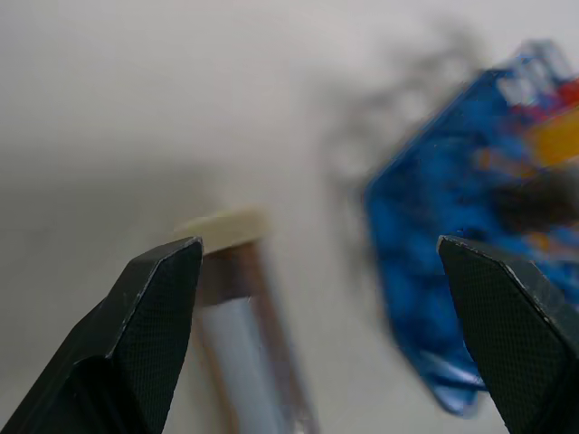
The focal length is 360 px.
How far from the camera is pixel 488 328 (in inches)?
3.00

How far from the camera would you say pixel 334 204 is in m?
0.184

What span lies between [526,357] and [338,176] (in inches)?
5.37

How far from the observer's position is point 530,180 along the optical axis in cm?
16.6

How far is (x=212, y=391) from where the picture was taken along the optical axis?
127 mm

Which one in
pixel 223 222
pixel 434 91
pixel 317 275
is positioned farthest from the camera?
pixel 434 91

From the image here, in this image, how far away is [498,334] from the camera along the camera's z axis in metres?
0.073

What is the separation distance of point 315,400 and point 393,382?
5.0 centimetres

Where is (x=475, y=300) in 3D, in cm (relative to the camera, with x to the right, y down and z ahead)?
(4.3, 1.9, 8.2)

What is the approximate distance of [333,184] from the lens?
0.614 ft

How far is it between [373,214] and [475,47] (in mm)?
215

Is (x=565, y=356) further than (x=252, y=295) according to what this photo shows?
No

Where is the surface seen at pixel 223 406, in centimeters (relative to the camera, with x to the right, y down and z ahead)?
(-2.4, 6.8, 12.7)

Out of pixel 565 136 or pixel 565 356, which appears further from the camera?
pixel 565 136

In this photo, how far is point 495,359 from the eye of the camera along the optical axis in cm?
7.4

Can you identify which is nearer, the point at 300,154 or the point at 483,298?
the point at 483,298

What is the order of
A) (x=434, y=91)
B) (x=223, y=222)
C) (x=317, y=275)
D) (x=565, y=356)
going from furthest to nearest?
1. (x=434, y=91)
2. (x=317, y=275)
3. (x=223, y=222)
4. (x=565, y=356)

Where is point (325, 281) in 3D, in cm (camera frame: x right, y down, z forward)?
(1.7, 3.0, 17.0)

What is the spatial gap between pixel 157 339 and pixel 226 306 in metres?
0.056

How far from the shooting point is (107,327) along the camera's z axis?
0.198 feet

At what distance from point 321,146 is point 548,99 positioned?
0.191m

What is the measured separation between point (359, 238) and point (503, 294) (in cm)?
11.8

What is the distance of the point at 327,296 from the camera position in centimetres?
16.8
